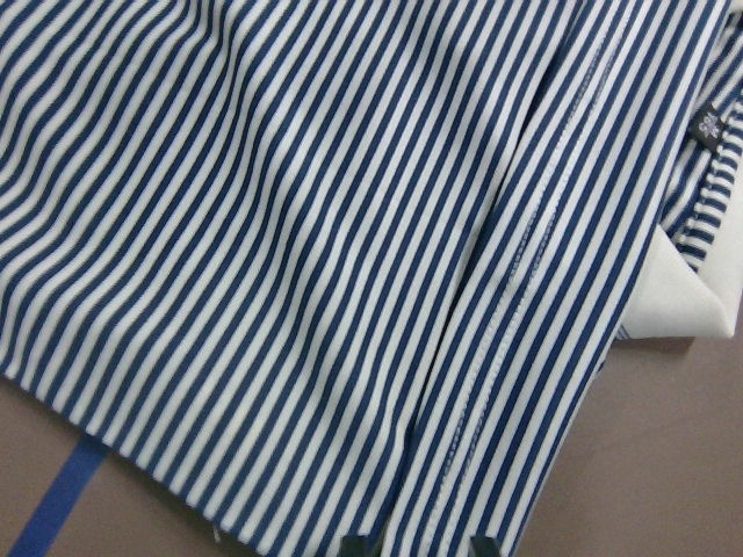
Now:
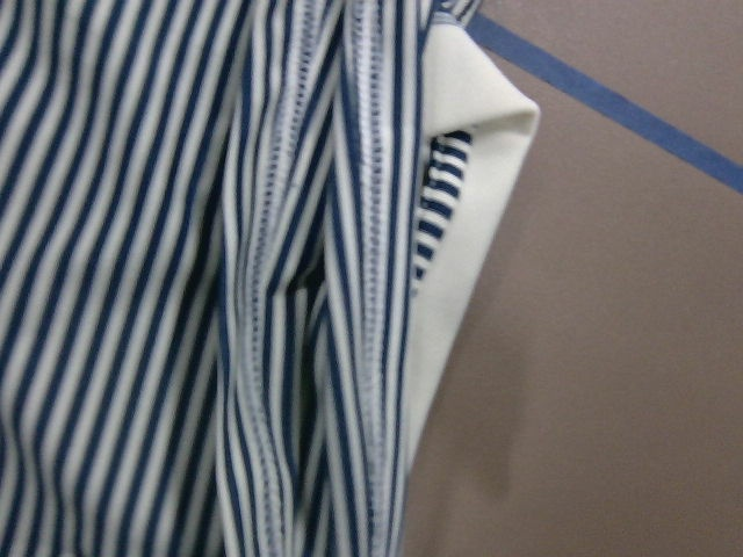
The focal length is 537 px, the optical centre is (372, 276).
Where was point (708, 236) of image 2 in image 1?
out of view
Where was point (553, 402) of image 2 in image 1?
out of view
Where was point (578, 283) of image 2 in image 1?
out of view
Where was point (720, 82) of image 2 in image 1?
out of view
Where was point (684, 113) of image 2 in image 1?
out of view
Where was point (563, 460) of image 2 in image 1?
out of view
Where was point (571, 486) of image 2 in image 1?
out of view
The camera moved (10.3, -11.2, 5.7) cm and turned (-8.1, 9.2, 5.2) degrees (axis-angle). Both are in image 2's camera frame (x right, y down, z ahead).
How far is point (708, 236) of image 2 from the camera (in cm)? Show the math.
Same point in image 1: out of view, so can't triangulate
Depth ≈ 20.2 cm
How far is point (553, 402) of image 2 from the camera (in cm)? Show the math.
Same point in image 1: out of view, so can't triangulate
Depth ≈ 18.2 cm
